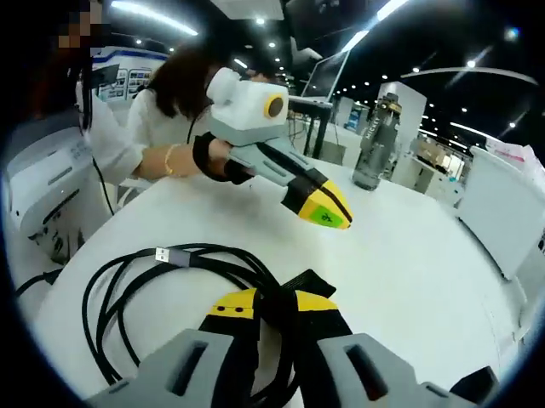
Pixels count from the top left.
Of the surface at <427, 225> and the surface at <282, 271>, the one nearer the lens is the surface at <282, 271>.
Of the surface at <269, 161> and the surface at <253, 313>, the one nearer the lens is the surface at <253, 313>.
Of the surface at <381, 319> and the surface at <208, 196>, the one nearer the lens is the surface at <381, 319>.
